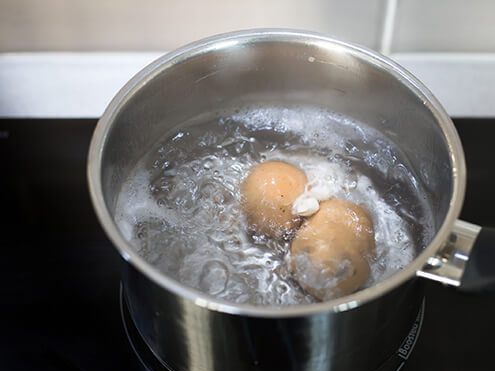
- I want to know how far the brown egg near (333, 250) is from the camera. Tell me briefly.
- From where the picture was taken, the brown egg near (333, 250) is about 46 cm away.
- Grasp planning: width of the brown egg near (333, 250)? Tell me briefly.
- The estimated width of the brown egg near (333, 250) is 4 cm.
